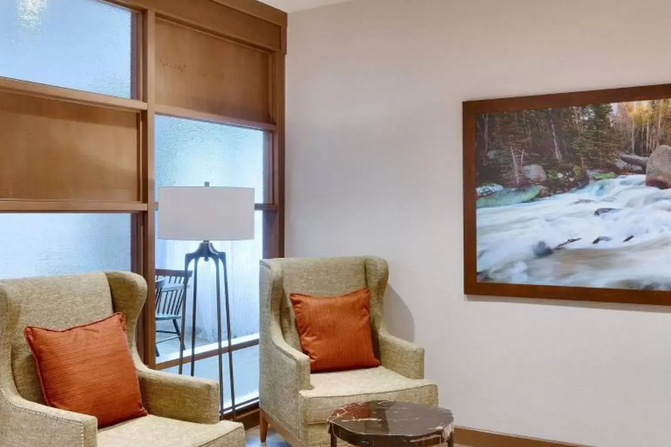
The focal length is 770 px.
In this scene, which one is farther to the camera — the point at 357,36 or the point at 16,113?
the point at 357,36

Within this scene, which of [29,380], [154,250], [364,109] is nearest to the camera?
[29,380]

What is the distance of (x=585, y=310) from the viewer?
13.1 ft

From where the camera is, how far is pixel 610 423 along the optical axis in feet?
12.9

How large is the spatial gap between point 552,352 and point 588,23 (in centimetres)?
168

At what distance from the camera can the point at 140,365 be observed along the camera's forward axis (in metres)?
3.19

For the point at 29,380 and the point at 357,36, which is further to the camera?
the point at 357,36

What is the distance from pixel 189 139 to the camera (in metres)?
4.16

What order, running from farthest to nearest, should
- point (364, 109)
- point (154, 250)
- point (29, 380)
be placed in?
point (364, 109)
point (154, 250)
point (29, 380)

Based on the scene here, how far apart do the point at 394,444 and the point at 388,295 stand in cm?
196

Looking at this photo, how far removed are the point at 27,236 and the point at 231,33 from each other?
5.97ft

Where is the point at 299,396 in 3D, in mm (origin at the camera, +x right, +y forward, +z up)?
(-174, 3551, -807)

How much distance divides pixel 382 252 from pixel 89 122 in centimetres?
185

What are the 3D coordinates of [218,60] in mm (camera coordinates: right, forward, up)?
(-680, 4382, 935)

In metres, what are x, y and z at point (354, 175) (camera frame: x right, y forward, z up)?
(0.10, 4.62, 0.28)

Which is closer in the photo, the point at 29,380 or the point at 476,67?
the point at 29,380

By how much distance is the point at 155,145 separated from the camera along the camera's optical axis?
3873 mm

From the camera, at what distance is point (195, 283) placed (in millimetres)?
4049

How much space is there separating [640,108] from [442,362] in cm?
167

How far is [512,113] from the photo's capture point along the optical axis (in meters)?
4.14

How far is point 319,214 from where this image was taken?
15.6ft

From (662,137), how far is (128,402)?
9.02 ft

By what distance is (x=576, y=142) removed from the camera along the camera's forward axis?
3.99 metres
